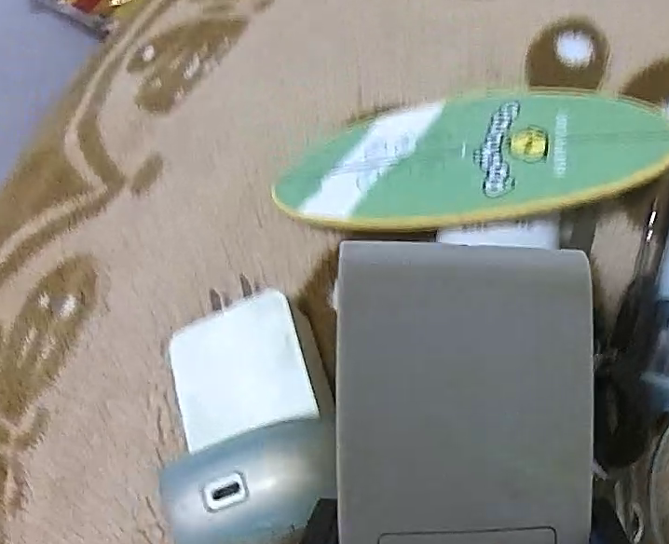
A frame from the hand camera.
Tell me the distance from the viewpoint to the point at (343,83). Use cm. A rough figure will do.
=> It's 26 centimetres away.
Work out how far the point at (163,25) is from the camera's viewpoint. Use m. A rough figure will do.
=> About 0.39 metres.
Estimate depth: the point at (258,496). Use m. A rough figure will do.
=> I'd estimate 0.13 metres.
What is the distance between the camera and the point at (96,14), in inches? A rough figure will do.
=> It's about 38 inches away.
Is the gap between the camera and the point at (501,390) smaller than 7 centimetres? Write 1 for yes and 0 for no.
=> 0
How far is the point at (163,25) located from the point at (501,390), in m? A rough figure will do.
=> It comes to 0.40 metres.
